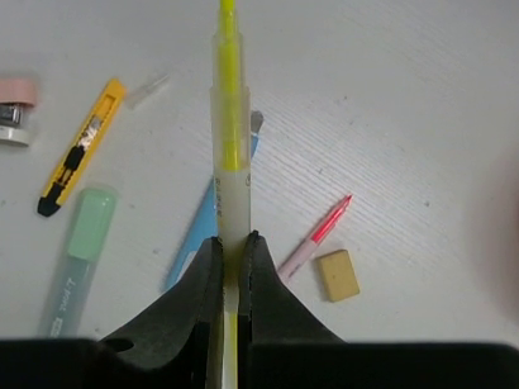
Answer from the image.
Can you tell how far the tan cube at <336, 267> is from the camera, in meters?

0.351 m

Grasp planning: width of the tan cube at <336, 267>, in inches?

0.9 in

